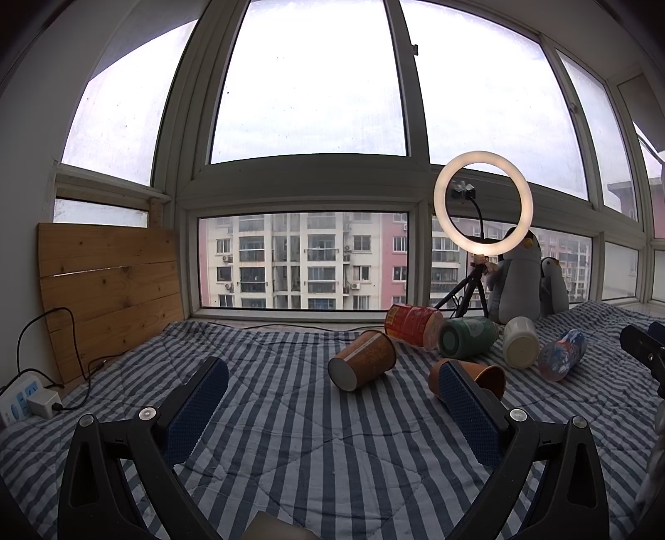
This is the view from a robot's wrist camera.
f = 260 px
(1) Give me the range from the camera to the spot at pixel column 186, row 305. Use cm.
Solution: 69.4 cm.
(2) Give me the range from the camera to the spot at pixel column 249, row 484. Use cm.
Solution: 16.0 cm.
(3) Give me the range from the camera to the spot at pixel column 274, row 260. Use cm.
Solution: 73.8 cm.
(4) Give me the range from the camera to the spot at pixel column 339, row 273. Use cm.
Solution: 74.0 cm.
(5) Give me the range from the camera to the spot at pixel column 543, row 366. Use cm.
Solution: 30.2 cm.
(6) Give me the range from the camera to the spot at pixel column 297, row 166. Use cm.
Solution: 63.4 cm.
